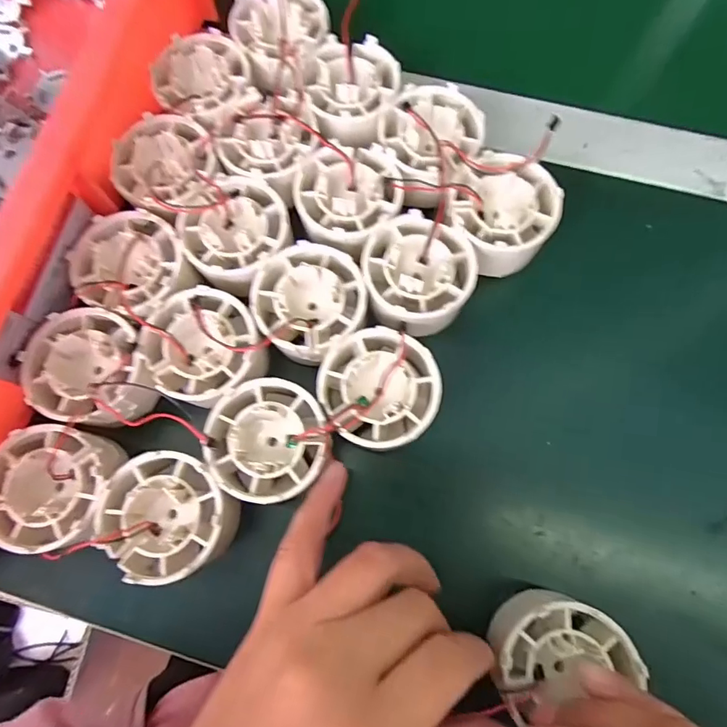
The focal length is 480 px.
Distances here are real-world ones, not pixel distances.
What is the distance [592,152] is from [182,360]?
0.839 ft

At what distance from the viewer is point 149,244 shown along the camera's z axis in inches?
8.94

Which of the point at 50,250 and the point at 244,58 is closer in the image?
the point at 50,250

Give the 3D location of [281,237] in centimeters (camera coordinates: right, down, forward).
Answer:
(-3.9, -6.0, 22.9)

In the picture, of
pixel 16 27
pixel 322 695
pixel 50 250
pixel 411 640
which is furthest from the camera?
pixel 16 27

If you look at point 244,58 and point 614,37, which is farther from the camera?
point 614,37

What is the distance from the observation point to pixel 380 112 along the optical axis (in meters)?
0.24

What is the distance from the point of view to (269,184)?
23.8cm

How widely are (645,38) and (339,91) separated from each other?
2.043ft

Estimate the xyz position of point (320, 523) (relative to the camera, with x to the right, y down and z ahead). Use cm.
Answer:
(-1.7, 6.4, 19.1)

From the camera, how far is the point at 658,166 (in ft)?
0.92

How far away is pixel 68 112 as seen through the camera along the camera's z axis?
0.667 feet

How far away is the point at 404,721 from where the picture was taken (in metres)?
0.14

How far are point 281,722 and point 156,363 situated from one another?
0.482 feet

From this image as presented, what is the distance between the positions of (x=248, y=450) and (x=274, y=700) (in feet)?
0.33

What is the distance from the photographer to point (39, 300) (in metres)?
0.22

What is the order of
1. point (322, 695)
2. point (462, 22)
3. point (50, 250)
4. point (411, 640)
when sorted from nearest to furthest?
point (322, 695) → point (411, 640) → point (50, 250) → point (462, 22)

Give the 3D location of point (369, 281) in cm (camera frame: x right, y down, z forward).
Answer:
(0.3, -3.8, 22.2)

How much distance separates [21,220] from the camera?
0.19 metres

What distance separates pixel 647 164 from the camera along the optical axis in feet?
0.92

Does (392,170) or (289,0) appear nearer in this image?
(392,170)

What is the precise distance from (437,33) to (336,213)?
580 millimetres

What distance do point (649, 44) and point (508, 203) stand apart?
2.003 feet
